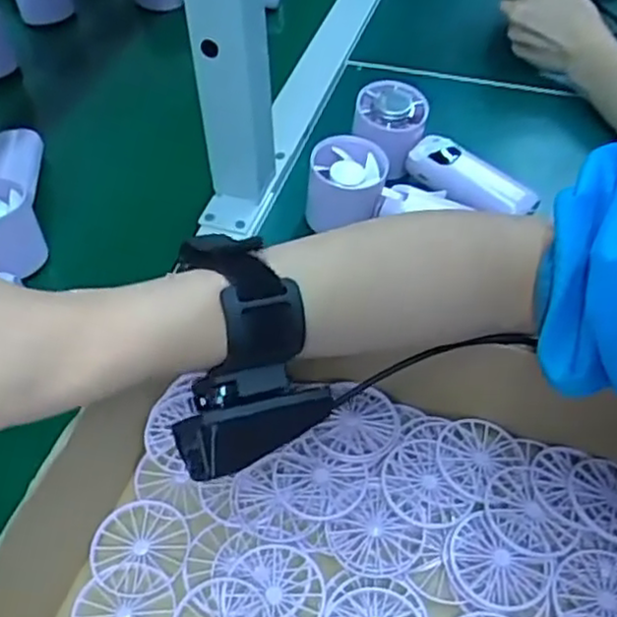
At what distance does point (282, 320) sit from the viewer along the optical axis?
292mm

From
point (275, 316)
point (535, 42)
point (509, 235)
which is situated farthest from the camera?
point (535, 42)

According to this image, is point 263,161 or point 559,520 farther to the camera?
point 263,161

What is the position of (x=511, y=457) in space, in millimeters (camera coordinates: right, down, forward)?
(112, 82, 391)

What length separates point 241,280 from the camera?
286mm

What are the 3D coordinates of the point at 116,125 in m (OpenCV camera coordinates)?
(-0.198, -0.189, 0.742)

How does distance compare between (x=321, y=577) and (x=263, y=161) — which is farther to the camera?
(x=263, y=161)

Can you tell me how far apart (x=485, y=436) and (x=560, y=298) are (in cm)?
12.3

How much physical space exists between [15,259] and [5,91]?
0.270 metres

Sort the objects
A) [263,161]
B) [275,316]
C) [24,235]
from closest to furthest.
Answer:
[275,316]
[24,235]
[263,161]

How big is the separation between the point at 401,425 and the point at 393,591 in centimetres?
9.3

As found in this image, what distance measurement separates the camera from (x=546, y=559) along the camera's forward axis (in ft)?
1.155

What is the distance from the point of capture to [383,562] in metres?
0.359

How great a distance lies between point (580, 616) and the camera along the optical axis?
0.334 meters

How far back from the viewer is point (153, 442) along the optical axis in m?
0.394

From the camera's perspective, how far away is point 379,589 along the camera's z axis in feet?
1.144

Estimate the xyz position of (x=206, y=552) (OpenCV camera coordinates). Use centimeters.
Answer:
(-5.3, 12.7, 36.9)

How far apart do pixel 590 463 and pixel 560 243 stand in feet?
0.475

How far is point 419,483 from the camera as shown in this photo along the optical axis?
37.8 centimetres

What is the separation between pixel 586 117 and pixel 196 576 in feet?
1.612

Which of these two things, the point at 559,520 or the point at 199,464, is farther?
the point at 559,520

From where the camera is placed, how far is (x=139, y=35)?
2.504ft

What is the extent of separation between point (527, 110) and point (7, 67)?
48.2 centimetres
